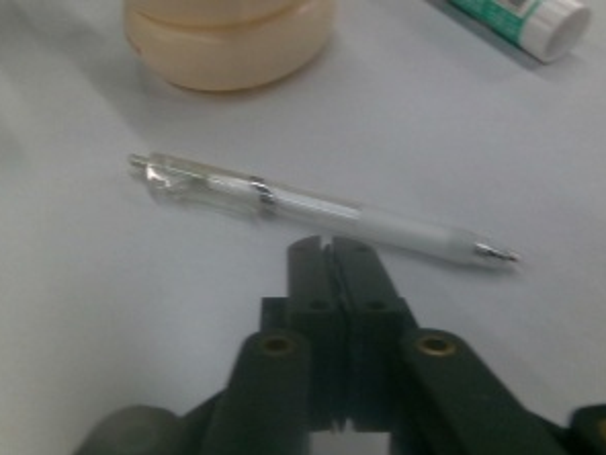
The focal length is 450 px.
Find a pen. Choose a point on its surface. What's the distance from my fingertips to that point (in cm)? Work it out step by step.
Where the fingertips would meet: at (323, 270), depth ≈ 11.2 cm
Pen: at (187, 179), depth ≈ 17.1 cm
Forward = object depth - fingertip depth = 17.1 - 11.2 = 5.9 cm
Right of the fingertips ≈ -4.8 cm
Down from the fingertips ≈ -3.2 cm
Straight-line distance = sqrt(forward^2 + right^2 + down^2) = sqrt(5.9^2 + (-4.8)^2 + (-3.2)^2) = 8.3 cm
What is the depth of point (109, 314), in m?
0.148
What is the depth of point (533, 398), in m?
0.122
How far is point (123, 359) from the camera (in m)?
0.138
